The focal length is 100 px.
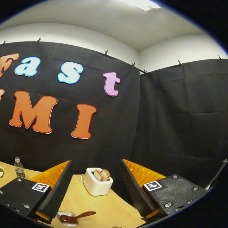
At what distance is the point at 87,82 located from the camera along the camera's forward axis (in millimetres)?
855

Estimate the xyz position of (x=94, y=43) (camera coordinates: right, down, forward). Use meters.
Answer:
(-0.272, -1.483, 1.444)

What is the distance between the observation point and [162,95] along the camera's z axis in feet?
3.363

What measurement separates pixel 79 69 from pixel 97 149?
0.851 m

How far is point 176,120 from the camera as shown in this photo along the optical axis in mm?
813

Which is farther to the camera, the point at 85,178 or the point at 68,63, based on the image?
the point at 68,63

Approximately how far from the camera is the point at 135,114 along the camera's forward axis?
1.145 m

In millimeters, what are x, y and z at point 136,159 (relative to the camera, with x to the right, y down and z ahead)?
(255, 529, 946)

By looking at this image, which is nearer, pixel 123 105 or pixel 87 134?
pixel 87 134

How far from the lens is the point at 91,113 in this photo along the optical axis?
0.853 m

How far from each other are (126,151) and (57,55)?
4.243 ft

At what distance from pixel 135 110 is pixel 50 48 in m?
1.198

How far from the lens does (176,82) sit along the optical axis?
0.907m

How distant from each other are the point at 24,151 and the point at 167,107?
1.378 meters

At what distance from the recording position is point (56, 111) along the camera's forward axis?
0.694 meters

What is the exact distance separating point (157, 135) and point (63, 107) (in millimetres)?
885

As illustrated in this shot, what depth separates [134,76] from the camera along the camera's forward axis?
123.9cm

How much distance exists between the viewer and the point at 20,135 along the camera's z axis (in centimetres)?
51.8

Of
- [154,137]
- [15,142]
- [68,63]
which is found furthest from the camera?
[154,137]

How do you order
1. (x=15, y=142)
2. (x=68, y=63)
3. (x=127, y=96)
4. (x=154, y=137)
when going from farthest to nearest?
(x=127, y=96), (x=154, y=137), (x=68, y=63), (x=15, y=142)

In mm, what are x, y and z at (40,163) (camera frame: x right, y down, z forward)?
(-587, 474, 589)

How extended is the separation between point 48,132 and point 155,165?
0.978 m
